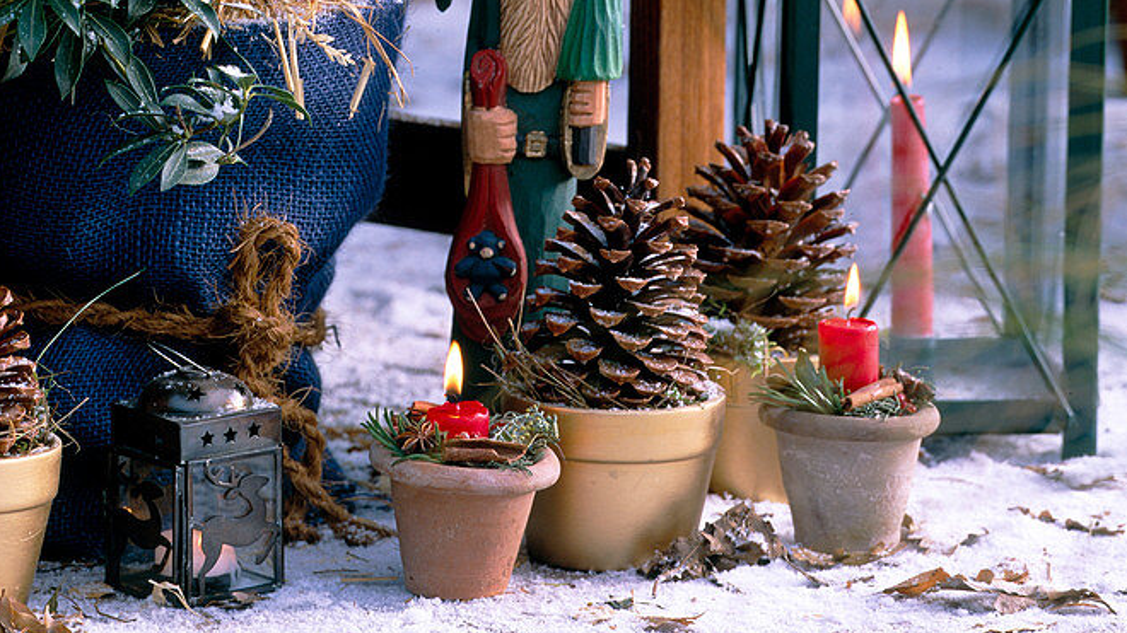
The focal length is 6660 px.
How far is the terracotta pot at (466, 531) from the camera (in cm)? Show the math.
Endpoints: (375, 463), (559, 463)
Actual size ≈ 9.4 cm
Size in the image = 559 - 375 = 184 px
Distance from the camera = focal length × actual size / size in the image = 6660 × 9.4 / 184 = 340.2 cm
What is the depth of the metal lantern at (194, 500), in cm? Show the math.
Endpoints: (194, 369), (194, 602)
Actual size ≈ 12.0 cm
Size in the image = 602 - 369 = 233 px
Distance from the camera = focal length × actual size / size in the image = 6660 × 12.0 / 233 = 343.0 cm
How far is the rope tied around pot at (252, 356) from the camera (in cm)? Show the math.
Endpoints: (241, 219), (356, 540)
Actual size ≈ 17.8 cm
Size in the image = √((356 - 241)² + (540 - 219)²) = 341 px
Distance from the camera = focal length × actual size / size in the image = 6660 × 17.8 / 341 = 347.6 cm
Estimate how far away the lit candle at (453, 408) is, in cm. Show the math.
Endpoints: (453, 341), (453, 438)
Actual size ≈ 5.0 cm
Size in the image = 438 - 341 = 97 px
Distance from the camera = focal length × actual size / size in the image = 6660 × 5.0 / 97 = 343.3 cm
